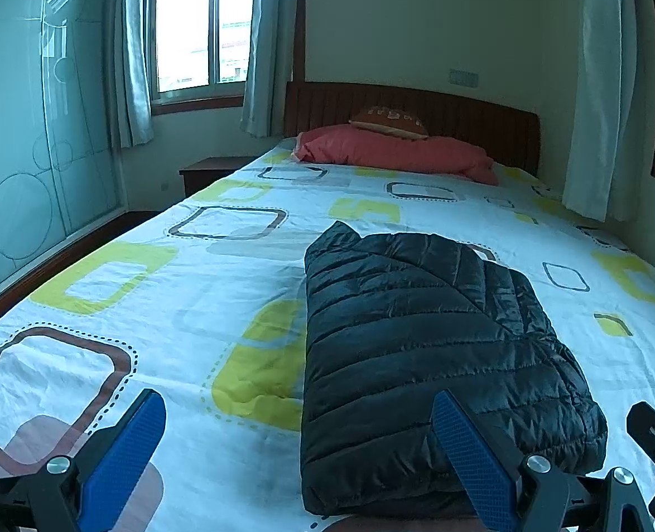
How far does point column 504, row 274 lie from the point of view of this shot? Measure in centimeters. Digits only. 39.1
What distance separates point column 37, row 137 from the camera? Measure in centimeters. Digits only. 135.3
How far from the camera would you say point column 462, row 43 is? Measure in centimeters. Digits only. 152.9
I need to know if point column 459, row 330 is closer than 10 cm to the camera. No.
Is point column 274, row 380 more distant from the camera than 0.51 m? No.
